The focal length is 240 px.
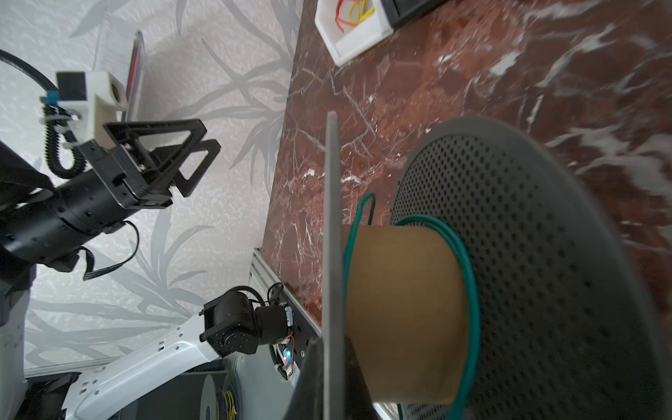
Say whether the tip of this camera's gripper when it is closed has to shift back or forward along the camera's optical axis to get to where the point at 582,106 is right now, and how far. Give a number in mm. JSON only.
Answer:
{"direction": "forward", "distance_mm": 65}

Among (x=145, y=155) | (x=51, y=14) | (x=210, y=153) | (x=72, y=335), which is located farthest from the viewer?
(x=72, y=335)

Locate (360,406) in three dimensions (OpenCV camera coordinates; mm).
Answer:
(9, 47, 61)

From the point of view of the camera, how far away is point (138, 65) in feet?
1.552

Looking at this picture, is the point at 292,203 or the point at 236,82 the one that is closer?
the point at 292,203

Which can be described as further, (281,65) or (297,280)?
(281,65)

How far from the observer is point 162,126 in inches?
9.33

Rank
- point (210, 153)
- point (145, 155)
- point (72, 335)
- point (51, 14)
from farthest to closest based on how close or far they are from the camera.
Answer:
1. point (72, 335)
2. point (51, 14)
3. point (210, 153)
4. point (145, 155)

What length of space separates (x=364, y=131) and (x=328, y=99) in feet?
0.495

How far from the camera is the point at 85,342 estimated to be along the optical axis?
572 millimetres

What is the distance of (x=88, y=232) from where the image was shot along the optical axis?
0.245m

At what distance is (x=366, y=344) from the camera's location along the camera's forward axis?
9.9cm

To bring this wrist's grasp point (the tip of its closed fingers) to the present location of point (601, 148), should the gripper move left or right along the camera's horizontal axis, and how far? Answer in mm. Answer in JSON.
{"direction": "right", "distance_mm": 175}

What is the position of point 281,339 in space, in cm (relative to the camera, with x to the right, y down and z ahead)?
(-8.5, 22.2, 44.0)

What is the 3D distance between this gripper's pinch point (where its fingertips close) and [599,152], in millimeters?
202

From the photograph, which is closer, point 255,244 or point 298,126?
point 298,126

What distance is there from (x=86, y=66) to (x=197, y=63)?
0.699 ft

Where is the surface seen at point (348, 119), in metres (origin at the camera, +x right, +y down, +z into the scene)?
(0.034, -0.143, 0.392)

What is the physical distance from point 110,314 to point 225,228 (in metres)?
0.328

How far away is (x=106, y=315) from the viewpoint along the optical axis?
584 millimetres

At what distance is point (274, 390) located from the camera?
49.4 centimetres

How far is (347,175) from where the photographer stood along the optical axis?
1.223 ft

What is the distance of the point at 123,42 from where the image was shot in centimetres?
44.4

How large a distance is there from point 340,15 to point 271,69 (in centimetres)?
38.1

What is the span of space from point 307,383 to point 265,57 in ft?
2.548

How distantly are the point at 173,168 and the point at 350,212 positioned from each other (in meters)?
0.228

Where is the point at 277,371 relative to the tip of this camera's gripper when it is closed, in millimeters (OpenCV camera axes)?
(-104, 261, 399)
